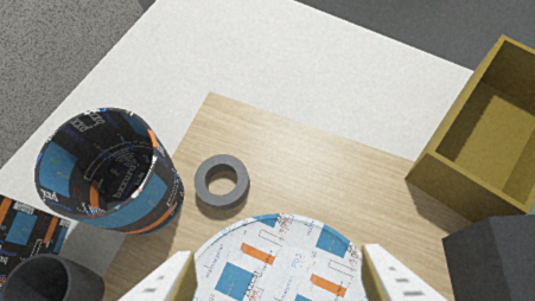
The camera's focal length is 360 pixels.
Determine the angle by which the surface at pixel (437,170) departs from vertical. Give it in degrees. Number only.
0
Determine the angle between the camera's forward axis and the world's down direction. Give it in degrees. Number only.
24
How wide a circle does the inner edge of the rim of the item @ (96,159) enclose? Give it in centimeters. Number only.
8.4
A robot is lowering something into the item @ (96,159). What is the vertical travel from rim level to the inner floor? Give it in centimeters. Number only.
9.2
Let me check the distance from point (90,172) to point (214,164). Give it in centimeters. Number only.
11.0
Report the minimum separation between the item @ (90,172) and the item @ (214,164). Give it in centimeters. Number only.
1.2
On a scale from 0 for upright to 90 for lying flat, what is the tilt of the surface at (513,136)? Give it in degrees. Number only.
90
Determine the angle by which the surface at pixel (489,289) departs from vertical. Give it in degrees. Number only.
0
